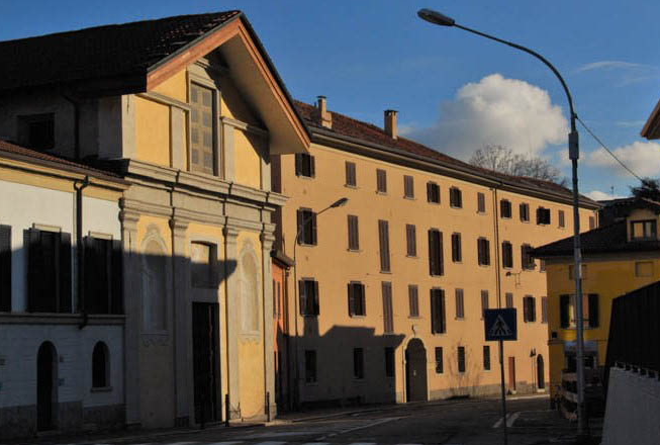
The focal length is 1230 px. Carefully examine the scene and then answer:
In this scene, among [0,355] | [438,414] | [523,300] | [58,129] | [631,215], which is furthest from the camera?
[523,300]

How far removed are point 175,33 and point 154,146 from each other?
12.1 feet

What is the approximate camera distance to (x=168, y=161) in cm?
3481

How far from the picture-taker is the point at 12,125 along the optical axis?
32839mm

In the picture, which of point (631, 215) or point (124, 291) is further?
point (631, 215)

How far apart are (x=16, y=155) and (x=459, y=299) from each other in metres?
46.2

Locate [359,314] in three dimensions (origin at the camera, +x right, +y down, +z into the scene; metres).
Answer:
(1.46, 4.55, 61.12)

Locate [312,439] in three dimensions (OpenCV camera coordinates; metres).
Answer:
(-0.37, 4.61, 26.14)

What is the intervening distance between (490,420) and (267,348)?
8227mm

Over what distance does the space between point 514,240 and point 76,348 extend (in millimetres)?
50957

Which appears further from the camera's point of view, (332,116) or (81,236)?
(332,116)

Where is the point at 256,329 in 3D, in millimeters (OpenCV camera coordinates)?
(-2427, 3507, 40402)

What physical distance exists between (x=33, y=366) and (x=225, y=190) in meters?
11.0

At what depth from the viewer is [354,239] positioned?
2406 inches

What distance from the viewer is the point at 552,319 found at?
196 feet

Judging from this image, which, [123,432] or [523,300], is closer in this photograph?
[123,432]

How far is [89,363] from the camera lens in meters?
30.6

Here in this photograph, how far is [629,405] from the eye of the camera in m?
18.9

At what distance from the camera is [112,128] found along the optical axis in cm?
3242

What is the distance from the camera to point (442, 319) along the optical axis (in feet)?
226

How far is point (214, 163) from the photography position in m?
37.7

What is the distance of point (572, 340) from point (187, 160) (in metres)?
28.4

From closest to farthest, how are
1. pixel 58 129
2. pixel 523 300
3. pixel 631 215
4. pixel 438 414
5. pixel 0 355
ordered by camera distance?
1. pixel 0 355
2. pixel 58 129
3. pixel 438 414
4. pixel 631 215
5. pixel 523 300
